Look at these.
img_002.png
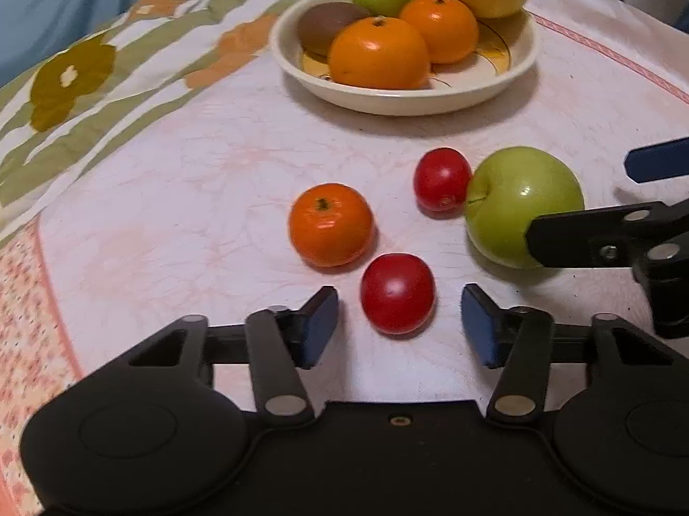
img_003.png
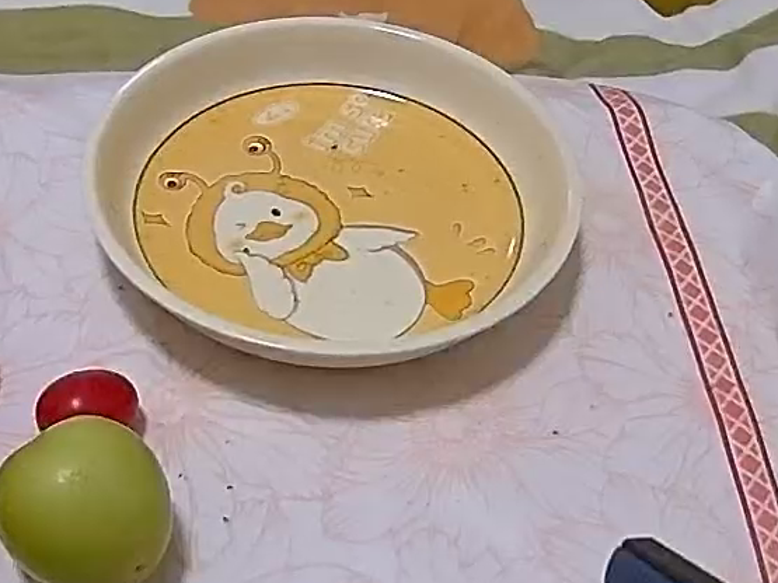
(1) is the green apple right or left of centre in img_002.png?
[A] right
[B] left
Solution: A
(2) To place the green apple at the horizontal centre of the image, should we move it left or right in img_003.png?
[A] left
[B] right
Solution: B
